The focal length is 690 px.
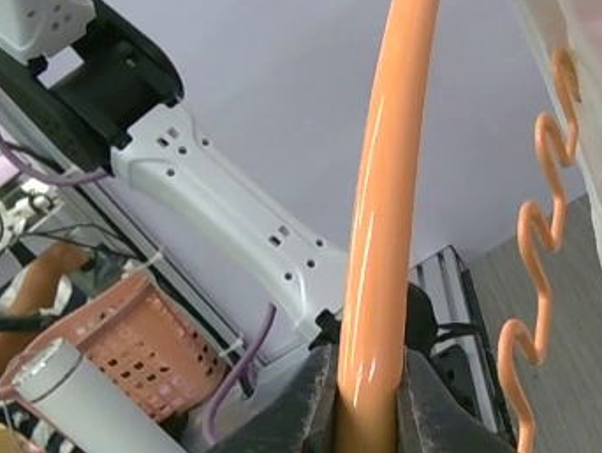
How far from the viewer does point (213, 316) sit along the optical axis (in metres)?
0.86

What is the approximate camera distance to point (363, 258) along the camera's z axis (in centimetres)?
12.5

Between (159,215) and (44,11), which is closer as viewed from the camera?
(44,11)

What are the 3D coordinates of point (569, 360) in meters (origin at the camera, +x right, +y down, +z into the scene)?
(0.211, 0.105, 0.519)

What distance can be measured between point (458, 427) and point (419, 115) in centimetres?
7.0

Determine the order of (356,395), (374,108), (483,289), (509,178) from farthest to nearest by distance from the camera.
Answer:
(509,178) → (483,289) → (374,108) → (356,395)

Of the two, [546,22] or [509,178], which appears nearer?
[546,22]

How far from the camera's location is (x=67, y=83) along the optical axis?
1.643 ft

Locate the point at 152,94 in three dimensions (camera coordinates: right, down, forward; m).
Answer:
(-0.105, -0.093, 0.517)

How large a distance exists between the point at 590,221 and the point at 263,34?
38.8 centimetres

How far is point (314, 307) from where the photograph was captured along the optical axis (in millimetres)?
474

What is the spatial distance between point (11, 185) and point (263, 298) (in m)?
0.31

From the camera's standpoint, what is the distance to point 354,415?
0.11 meters

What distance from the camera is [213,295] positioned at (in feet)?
2.82

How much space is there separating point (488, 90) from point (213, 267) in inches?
14.85

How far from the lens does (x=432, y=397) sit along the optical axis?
108mm

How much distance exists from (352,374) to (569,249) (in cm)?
59.0

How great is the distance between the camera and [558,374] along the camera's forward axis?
0.51 m

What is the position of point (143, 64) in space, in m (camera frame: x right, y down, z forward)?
(-0.111, -0.115, 0.519)

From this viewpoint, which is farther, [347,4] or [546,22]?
[347,4]

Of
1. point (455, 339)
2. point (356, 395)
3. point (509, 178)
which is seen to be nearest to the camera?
point (356, 395)

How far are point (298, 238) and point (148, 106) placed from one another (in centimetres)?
14.3

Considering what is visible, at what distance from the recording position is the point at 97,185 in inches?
31.68
